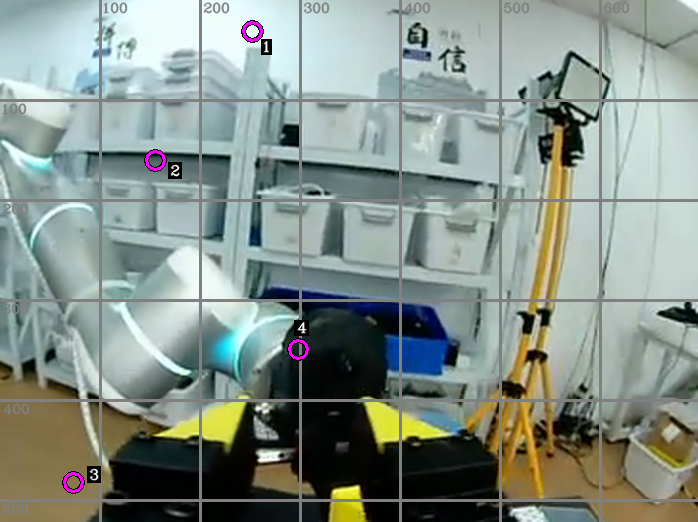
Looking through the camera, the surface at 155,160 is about 7 feet away.
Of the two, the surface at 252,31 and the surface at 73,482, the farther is the surface at 252,31.
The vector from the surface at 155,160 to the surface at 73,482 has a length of 6 feet.
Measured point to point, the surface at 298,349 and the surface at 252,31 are 8 feet apart.
